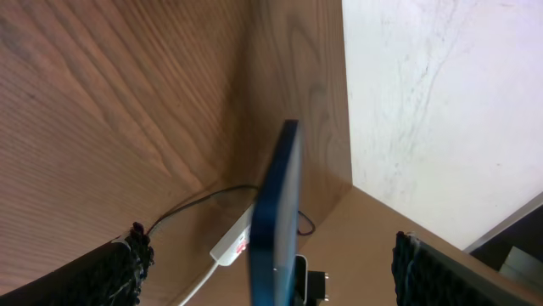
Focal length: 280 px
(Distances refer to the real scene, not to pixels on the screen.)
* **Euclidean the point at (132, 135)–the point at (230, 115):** 124 mm
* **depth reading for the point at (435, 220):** 728 mm
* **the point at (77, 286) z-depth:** 67 mm
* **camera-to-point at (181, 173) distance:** 347 mm
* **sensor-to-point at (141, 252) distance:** 97 mm
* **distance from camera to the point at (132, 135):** 275 mm
